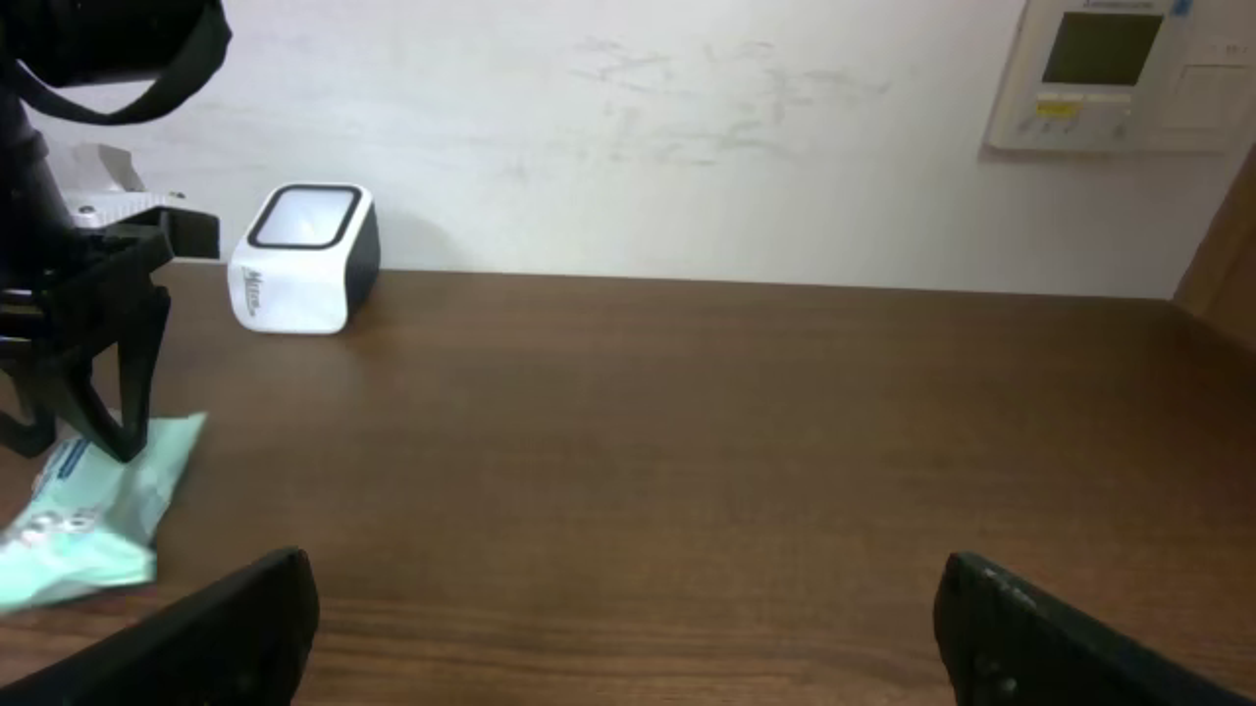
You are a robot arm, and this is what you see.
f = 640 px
**How wide is the scanner at <305, 255>, for grasping purposes (millimeters)? A rough figure will do.**
118mm.

**Of the wall control panel at <1107, 71> and the pack at <99, 514>, which one is farther from the camera?**
The wall control panel.

